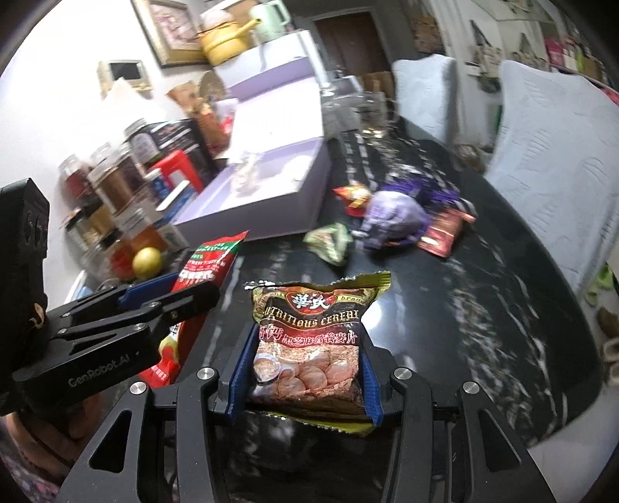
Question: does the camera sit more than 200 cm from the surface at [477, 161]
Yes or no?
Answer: No

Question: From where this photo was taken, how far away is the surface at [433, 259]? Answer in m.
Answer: It's about 0.204 m away.

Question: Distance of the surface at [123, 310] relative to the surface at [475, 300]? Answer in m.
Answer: Around 0.278 m, point to point.

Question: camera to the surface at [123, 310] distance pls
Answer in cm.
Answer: Close to 14.0 cm.

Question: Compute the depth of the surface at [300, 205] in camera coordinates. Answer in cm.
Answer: Roughly 27.6 cm from the viewpoint.

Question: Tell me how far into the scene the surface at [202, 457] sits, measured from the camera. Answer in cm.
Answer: Close to 4.0 cm.

